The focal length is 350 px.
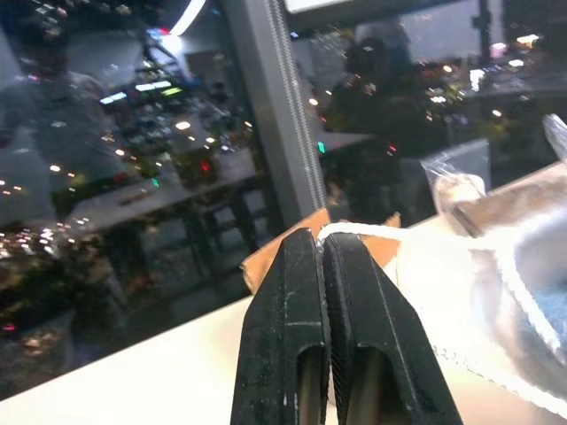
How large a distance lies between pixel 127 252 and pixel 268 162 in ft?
1.348

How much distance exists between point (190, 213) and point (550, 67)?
4.024ft

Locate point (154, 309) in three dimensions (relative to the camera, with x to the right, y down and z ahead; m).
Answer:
(-0.327, 0.241, 0.885)

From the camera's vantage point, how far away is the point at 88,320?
2.792 feet

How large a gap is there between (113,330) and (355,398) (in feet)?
3.121

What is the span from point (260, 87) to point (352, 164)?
12.58 inches

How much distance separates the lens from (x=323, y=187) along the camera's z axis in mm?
865

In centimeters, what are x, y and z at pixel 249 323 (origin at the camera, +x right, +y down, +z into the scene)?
(-0.6, 2.0, 6.6)

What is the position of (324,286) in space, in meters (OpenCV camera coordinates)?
(0.009, 0.015, 0.074)

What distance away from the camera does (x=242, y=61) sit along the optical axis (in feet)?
2.531

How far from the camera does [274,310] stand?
0.066 metres

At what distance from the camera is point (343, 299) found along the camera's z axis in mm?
68

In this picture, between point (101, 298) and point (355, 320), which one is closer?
point (355, 320)

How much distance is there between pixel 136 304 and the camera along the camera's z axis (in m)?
0.873

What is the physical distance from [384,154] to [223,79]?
1.545ft

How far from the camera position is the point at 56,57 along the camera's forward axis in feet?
2.547

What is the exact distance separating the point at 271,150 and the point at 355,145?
242 mm

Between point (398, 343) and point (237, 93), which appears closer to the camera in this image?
point (398, 343)

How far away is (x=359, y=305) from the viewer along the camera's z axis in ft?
0.216

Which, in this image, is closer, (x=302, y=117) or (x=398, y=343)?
(x=398, y=343)

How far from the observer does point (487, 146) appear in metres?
1.096
